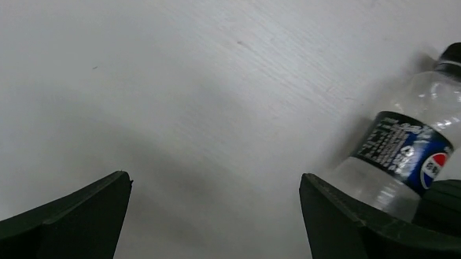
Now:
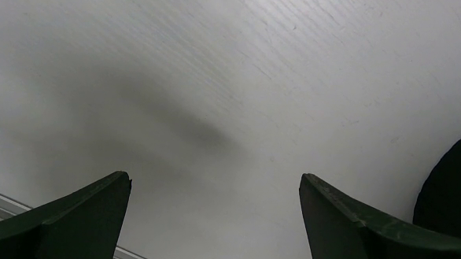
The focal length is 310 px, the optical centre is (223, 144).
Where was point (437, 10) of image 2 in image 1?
[323, 126]
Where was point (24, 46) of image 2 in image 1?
[1, 178]
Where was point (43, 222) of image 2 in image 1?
on the gripper
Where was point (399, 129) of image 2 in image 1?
hidden
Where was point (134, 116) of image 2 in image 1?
hidden
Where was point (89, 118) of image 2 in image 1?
hidden
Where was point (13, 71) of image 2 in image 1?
out of view
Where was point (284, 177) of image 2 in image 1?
out of view
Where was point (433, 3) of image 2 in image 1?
[318, 122]
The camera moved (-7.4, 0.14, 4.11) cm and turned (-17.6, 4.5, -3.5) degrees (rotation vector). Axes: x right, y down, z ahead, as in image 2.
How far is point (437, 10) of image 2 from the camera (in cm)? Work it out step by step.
In image 1: (323, 126)
Lens distortion: small
With the camera's turn undone = (323, 126) rotated by (17.6, -4.5, 3.5) degrees = (306, 33)
Disparity in x = 306 - 437 = -131 px
Pixels from centre = 306 - 223 = 83 px
Depth = (focal length * move right - pixels from centre * move ahead) / disparity = (310 * (-7.4) - 83 * 4.11) / (-131) = (-2294 - 341.13) / (-131) = -2635.13 / (-131) = 20.1 cm
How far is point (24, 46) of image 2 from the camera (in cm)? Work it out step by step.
In image 1: (1, 178)
Lens distortion: small
With the camera's turn undone = (1, 178) rotated by (17.6, -4.5, 3.5) degrees = (-42, 65)
Disparity in x = -42 - 24 = -66 px
Pixels from centre = -42 - 223 = -265 px
Depth = (focal length * move right - pixels from centre * move ahead) / disparity = (310 * (-7.4) - (-265) * 4.11) / (-66) = (-2294 - (-1089.15)) / (-66) = -1204.85 / (-66) = 18.3 cm
